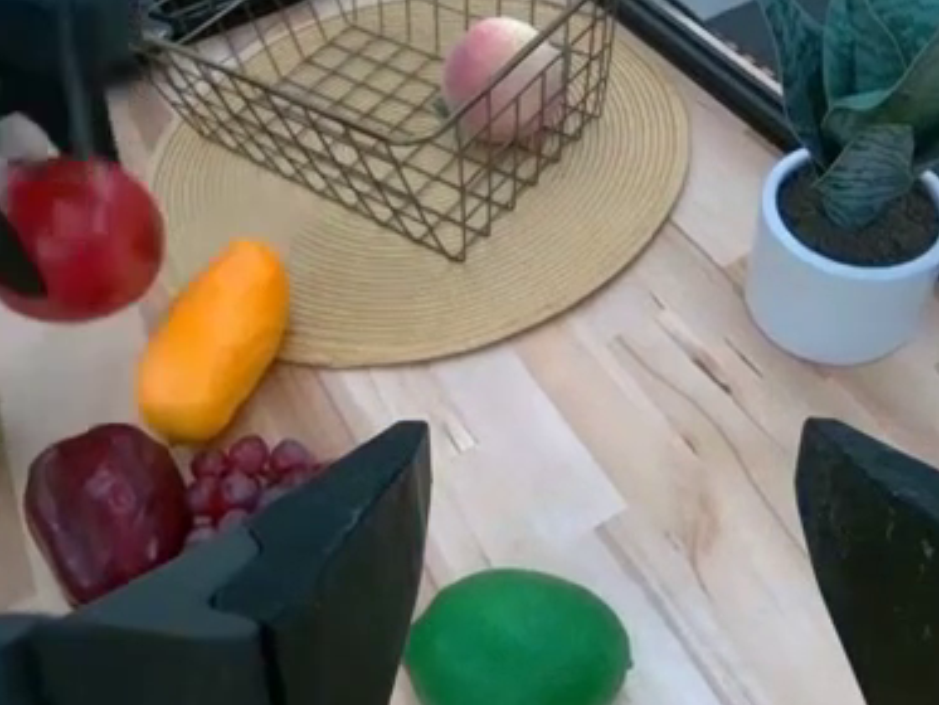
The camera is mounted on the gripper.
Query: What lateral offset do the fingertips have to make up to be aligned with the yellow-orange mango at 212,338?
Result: left by 17.7 cm
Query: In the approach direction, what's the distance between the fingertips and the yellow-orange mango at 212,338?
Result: 28.9 cm
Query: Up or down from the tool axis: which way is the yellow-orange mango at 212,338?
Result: down
